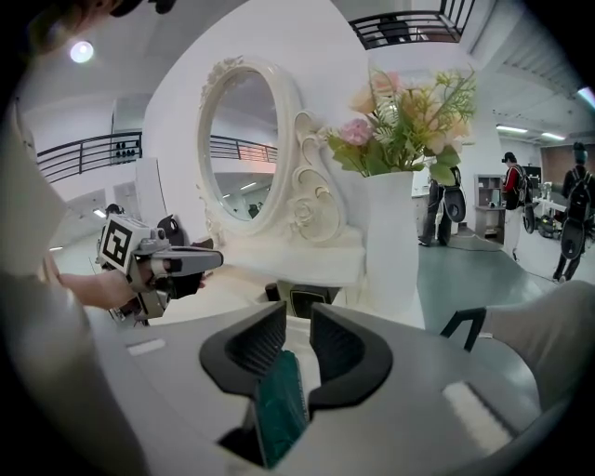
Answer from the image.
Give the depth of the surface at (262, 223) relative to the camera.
Around 16.5 in
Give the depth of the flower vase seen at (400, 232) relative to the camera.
Around 7.0 in
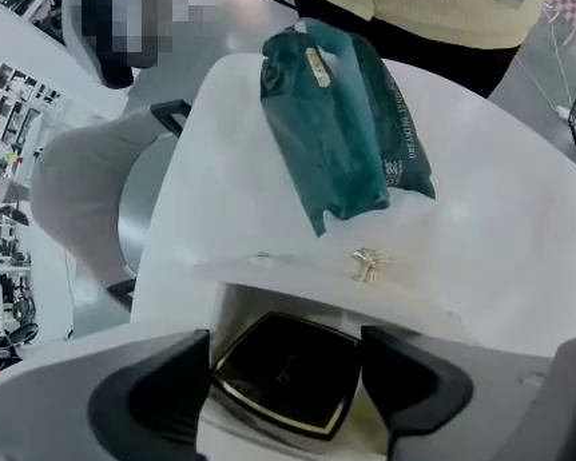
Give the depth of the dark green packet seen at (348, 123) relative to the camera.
Around 3.2 in
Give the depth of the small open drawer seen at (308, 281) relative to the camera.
Around 3.6 in
